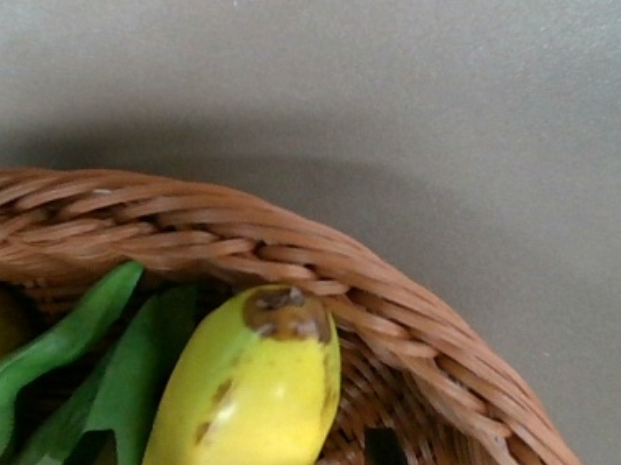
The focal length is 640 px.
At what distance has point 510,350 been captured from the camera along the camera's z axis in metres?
0.205

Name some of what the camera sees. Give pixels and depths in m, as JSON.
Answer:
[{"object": "yellow banana", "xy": [237, 437], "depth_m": 0.122}]

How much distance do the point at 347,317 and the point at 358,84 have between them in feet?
0.269

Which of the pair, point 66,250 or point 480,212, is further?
point 480,212

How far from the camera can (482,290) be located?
0.659 ft

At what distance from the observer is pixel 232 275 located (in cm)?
14.5

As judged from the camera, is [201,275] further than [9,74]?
No

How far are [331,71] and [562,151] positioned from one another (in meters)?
0.072

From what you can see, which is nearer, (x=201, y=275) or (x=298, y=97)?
(x=201, y=275)

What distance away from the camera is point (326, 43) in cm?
18.8

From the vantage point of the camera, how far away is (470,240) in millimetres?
198

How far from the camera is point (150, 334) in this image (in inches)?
6.46

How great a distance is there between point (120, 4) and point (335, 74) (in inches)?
2.74

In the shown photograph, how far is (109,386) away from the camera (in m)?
0.156

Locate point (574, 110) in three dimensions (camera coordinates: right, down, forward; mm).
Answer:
(76, -35, 185)

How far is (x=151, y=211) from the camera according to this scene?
13.8cm

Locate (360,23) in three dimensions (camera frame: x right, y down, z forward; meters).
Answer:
(0.014, -0.061, 0.185)

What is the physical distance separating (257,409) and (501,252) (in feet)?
0.353
